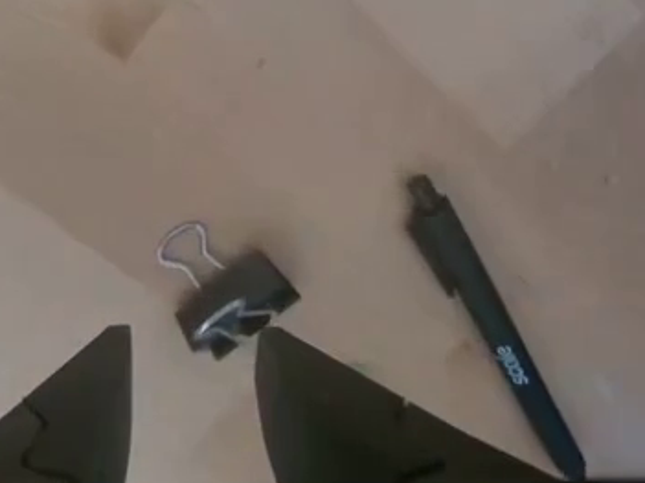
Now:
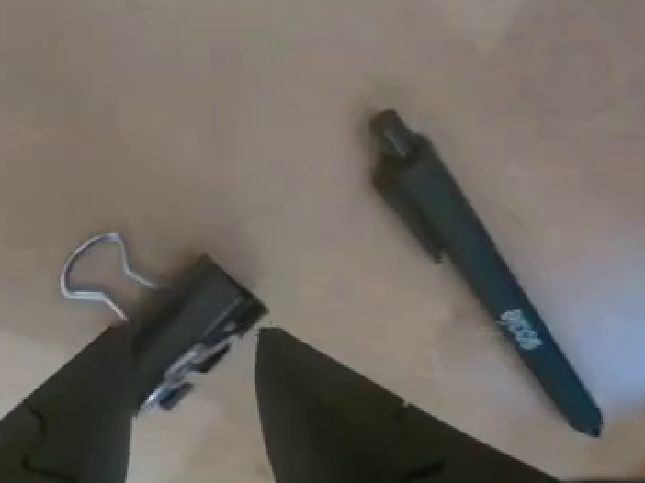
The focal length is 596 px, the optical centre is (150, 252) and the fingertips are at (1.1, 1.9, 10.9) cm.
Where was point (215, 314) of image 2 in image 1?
[262, 293]
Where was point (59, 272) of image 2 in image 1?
[159, 244]
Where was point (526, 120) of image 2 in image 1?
[540, 205]
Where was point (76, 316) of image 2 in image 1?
[163, 277]
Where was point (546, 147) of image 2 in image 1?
[551, 227]
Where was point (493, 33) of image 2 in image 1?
[513, 135]
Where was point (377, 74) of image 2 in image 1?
[418, 149]
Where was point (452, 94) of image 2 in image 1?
[475, 173]
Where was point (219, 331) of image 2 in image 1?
[263, 306]
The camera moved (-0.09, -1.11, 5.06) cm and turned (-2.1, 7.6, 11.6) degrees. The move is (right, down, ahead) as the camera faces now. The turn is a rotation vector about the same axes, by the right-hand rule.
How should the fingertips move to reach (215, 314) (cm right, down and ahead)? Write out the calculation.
Match in image 1: (262, 293)
Lens distortion: small
With the camera's turn undone = (262, 293) rotated by (2.1, -7.6, -11.6) degrees = (186, 256)
Shift in y = 256 − 314 = -58 px
Pixels from centre = 256 − 252 = 4 px
Depth = (focal length × move down − pixels from centre × move ahead) / shift = (596 × (-1.11) − 4 × 5.06) / (-58) = (-661.56 − 20.24) / (-58) = -681.8 / (-58) = 11.8 cm
Right of the camera = (x − centre x) × depth / focal length = (215 − 150) × 11.8 / 596 = 1.3 cm
Down from the camera = (y − centre y) × depth / focal length = (314 − 252) × 11.8 / 596 = 1.2 cm
Offset = (right, down, depth) − fingertips = (1.3, 1.2, 11.8) − (1.1, 1.9, 10.9) = (0.2, -0.7, 0.9) cm
Would closing now pinch that exact spot? maybe
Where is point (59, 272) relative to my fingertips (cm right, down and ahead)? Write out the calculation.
Match in image 1: (159, 244)
Lens distortion: small
With the camera's turn undone = (159, 244) rotated by (2.1, -7.6, -11.6) degrees = (76, 228)
Shift in y = 228 − 272 = -44 px
Pixels from centre = 228 − 252 = -24 px
Depth = (focal length × move down − pixels from centre × move ahead) / shift = (596 × (-1.11) − (-24) × 5.06) / (-44) = (-661.56 − (-121.44)) / (-44) = -540.12 / (-44) = 12.3 cm
Right of the camera = (x − centre x) × depth / focal length = (59 − 150) × 12.3 / 596 = -1.9 cm
Down from the camera = (y − centre y) × depth / focal length = (272 − 252) × 12.3 / 596 = 0.4 cm
Offset = (right, down, depth) − fingertips = (-1.9, 0.4, 12.3) − (1.1, 1.9, 10.9) = (-3.0, -1.5, 1.4) cm
Would closing now pinch that exact spot? no
